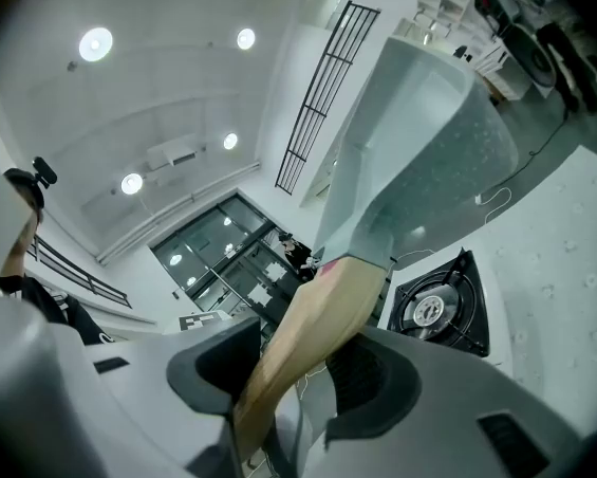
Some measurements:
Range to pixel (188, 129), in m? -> 3.76 meters
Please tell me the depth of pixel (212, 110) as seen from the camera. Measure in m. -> 3.88 meters
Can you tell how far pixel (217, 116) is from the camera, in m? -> 4.15 meters
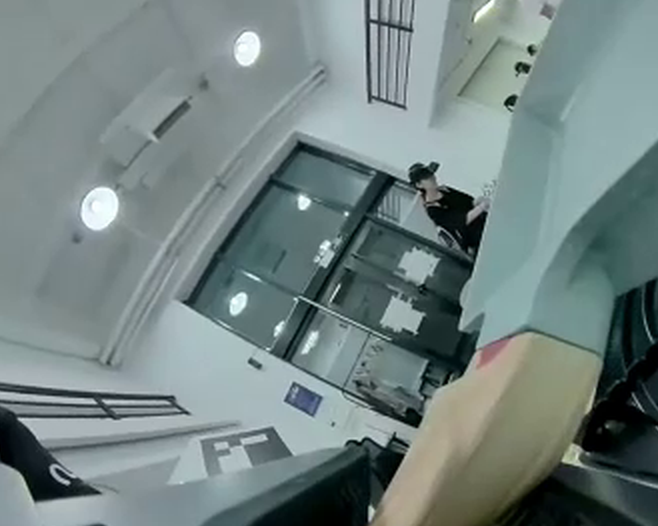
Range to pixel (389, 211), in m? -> 5.26 meters
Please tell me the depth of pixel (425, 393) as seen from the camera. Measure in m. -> 3.88 meters
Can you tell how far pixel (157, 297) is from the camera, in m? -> 4.90 meters
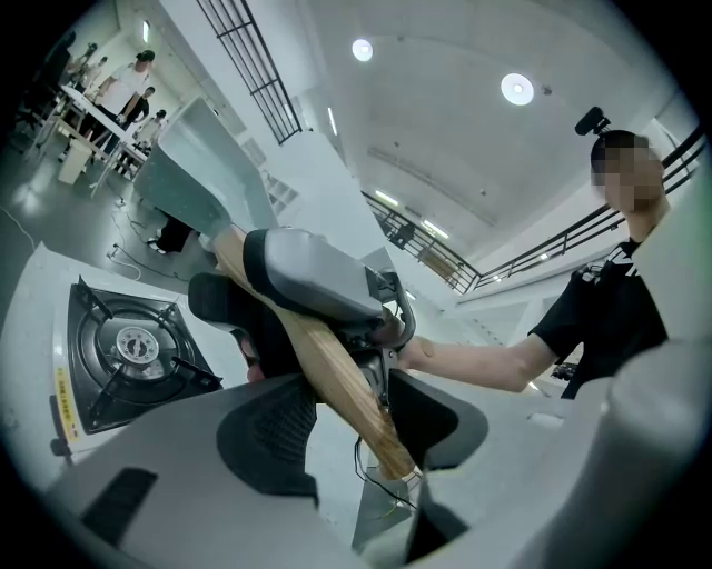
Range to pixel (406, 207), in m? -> 7.29 meters
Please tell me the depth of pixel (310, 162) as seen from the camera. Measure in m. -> 3.09 meters
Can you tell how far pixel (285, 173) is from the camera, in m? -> 3.10 meters
